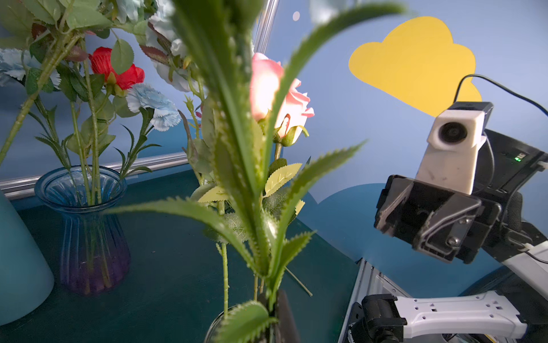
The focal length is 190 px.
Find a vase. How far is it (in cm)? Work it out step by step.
Location: (94, 268)
Edge pixels: (74, 166), (109, 289)
Size in the image = sqrt((109 - 74)**2 + (289 - 166)**2) = 128 px
True size ~ 22.0 cm
Depth = focal length * true size / size in the image = 190 * 22.0 / 128 = 32.7 cm
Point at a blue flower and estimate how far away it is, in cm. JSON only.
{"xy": [143, 97], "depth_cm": 26.6}
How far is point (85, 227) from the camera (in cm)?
28.8
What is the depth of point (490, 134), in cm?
18.9
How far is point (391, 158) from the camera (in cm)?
57.9
